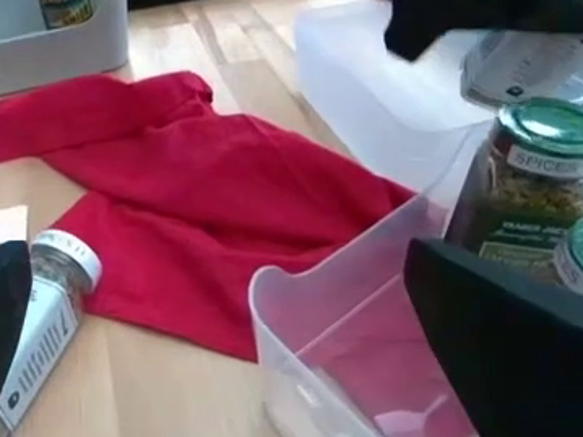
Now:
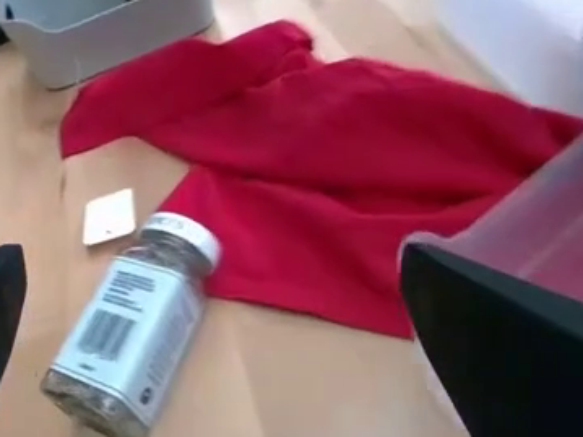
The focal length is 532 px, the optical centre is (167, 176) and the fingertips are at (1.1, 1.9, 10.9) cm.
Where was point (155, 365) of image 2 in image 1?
[27, 370]
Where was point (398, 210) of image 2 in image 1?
[260, 249]
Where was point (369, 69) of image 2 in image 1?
[254, 125]
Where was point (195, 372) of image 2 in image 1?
[64, 381]
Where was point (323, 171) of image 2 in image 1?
[203, 209]
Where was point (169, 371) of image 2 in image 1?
[39, 378]
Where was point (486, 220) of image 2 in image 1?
[327, 262]
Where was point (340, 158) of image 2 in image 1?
[219, 199]
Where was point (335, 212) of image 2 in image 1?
[208, 246]
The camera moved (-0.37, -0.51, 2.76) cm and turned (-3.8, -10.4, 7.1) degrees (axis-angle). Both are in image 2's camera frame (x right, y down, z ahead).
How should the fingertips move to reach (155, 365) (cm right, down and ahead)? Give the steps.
In image 1: (27, 370)
Lens distortion: small
With the camera's turn undone = (27, 370) rotated by (3.8, 10.4, -7.1) degrees = (150, 336)
Parallax in y = 336 - 365 = -29 px
Pixels from centre = 336 - 176 = 160 px
Depth = (focal length × move down - pixels from centre × move ahead) / parallax = (532 × (-0.51) - 160 × 2.76) / (-29) = (-271.32 - 441.6) / (-29) = -712.92 / (-29) = 24.6 cm
Right of the camera = (x - centre x) × depth / focal length = (155 - 167) × 24.6 / 532 = -0.6 cm
Down from the camera = (y - centre y) × depth / focal length = (365 - 176) × 24.6 / 532 = 8.7 cm
From the fingertips = (right, down, depth) - fingertips = (-0.6, 8.7, 24.6) - (1.1, 1.9, 10.9) = (-1.7, 6.8, 13.7) cm
Between the fingers? no
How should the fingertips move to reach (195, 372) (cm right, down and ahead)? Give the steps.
In image 1: (64, 381)
Lens distortion: small
With the camera's turn undone = (64, 381) rotated by (3.8, 10.4, -7.1) degrees = (186, 344)
Parallax in y = 344 - 372 = -28 px
Pixels from centre = 344 - 176 = 168 px
Depth = (focal length × move down - pixels from centre × move ahead) / parallax = (532 × (-0.51) - 168 × 2.76) / (-28) = (-271.32 - 463.68) / (-28) = -735 / (-28) = 26.2 cm
Right of the camera = (x - centre x) × depth / focal length = (195 - 167) × 26.2 / 532 = 1.4 cm
Down from the camera = (y - centre y) × depth / focal length = (372 - 176) × 26.2 / 532 = 9.7 cm
From the fingertips = (right, down, depth) - fingertips = (1.4, 9.7, 26.2) - (1.1, 1.9, 10.9) = (0.3, 7.8, 15.3) cm
Between the fingers? no
